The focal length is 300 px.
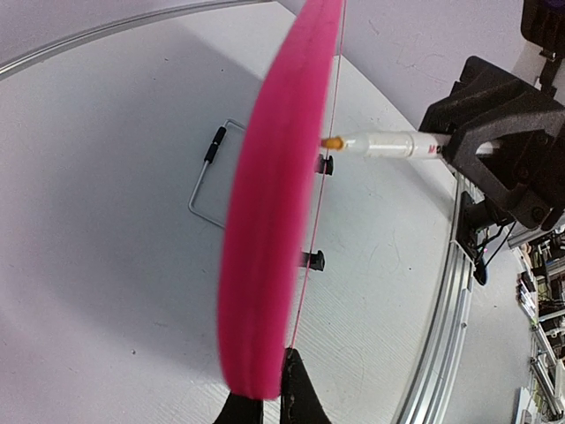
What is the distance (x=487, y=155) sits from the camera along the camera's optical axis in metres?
0.130

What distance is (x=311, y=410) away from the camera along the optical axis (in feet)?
0.199

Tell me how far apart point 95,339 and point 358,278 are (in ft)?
1.089

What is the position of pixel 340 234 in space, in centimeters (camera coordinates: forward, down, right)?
(41.9, 4.0, 9.3)

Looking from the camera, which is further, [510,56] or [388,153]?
[510,56]

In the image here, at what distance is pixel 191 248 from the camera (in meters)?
0.306

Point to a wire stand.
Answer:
(214, 145)

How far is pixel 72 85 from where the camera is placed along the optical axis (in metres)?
0.311

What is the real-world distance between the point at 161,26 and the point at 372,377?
2.090 feet

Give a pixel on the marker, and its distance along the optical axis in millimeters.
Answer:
[389, 144], 90 millimeters

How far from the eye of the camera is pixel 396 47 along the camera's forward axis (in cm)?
64.6

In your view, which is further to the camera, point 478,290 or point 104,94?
point 478,290

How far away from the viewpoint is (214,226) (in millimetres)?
330

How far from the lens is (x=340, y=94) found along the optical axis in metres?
0.602

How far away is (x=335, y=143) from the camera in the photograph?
8.5 cm

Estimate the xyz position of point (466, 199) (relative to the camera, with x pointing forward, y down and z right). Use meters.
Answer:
(0.675, -0.019, 0.499)

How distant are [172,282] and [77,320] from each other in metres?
0.103

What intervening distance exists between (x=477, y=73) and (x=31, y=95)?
45.5cm
